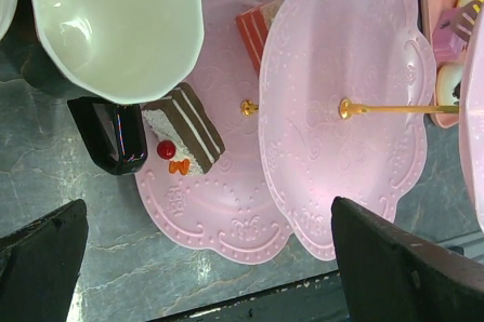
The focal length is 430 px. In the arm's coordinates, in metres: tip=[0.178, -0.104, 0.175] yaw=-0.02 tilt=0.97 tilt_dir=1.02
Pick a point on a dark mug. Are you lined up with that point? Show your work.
Dark mug: at (112, 133)
Going straight down, the gripper lands at: (62, 167)
Gap right in the picture ≈ -0.002 m
Gap up in the picture ≈ 0.025 m
Picture right, in the arm's axes = (cos(yaw), sin(yaw)) = (cos(-0.02), sin(-0.02)) = (1.000, -0.020)
Picture up, in the arm's axes = (-sin(yaw), cos(yaw)) = (0.020, 1.000)
Move = gap right * picture right + gap up * picture up = -0.002 * (1.000, -0.020) + 0.025 * (0.020, 1.000) = (-0.002, 0.025) m
Goal = tip + move = (0.178, -0.104) + (-0.002, 0.025) = (0.176, -0.079) m
Length of the move = sqrt((-0.002)^2 + 0.025^2) = 0.025 m
Lined up (within 0.02 m)? 0.025 >= 0.02, so no
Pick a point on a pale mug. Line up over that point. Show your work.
Pale mug: at (115, 5)
Going straight down, the gripper lands at: (62, 167)
Gap right in the picture ≈ 0.017 m
Gap up in the picture ≈ 0.098 m
Picture right, in the arm's axes = (cos(yaw), sin(yaw)) = (cos(-0.02), sin(-0.02)) = (1.000, -0.020)
Picture up, in the arm's axes = (-sin(yaw), cos(yaw)) = (0.020, 1.000)
Move = gap right * picture right + gap up * picture up = 0.017 * (1.000, -0.020) + 0.098 * (0.020, 1.000) = (0.019, 0.098) m
Goal = tip + move = (0.178, -0.104) + (0.019, 0.098) = (0.197, -0.006) m
Length of the move = sqrt(0.019^2 + 0.098^2) = 0.100 m
Lined up before the move (within 0.02 m)? 0.100 >= 0.02, so no
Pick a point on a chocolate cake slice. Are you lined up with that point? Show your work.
Chocolate cake slice: at (191, 121)
Going straight down, the gripper lands at: (62, 167)
Gap right in the picture ≈ 0.085 m
Gap up in the picture ≈ 0.031 m
Picture right, in the arm's axes = (cos(yaw), sin(yaw)) = (cos(-0.02), sin(-0.02)) = (1.000, -0.020)
Picture up, in the arm's axes = (-sin(yaw), cos(yaw)) = (0.020, 1.000)
Move = gap right * picture right + gap up * picture up = 0.085 * (1.000, -0.020) + 0.031 * (0.020, 1.000) = (0.086, 0.029) m
Goal = tip + move = (0.178, -0.104) + (0.086, 0.029) = (0.264, -0.075) m
Length of the move = sqrt(0.086^2 + 0.029^2) = 0.091 m
Lined up (within 0.02 m)? 0.091 >= 0.02, so no
